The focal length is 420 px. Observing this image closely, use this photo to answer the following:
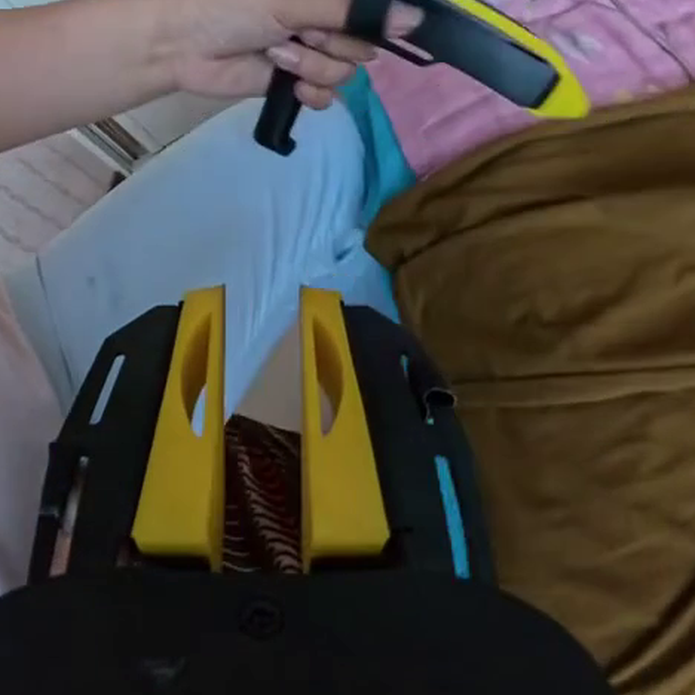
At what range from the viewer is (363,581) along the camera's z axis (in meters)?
0.054

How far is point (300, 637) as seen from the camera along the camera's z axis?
0.047 metres

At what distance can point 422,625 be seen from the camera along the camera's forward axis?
5.0 cm

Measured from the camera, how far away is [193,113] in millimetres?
1107

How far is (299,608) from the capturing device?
0.050 meters

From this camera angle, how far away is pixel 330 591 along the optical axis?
0.052 m

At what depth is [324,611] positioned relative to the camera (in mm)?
50
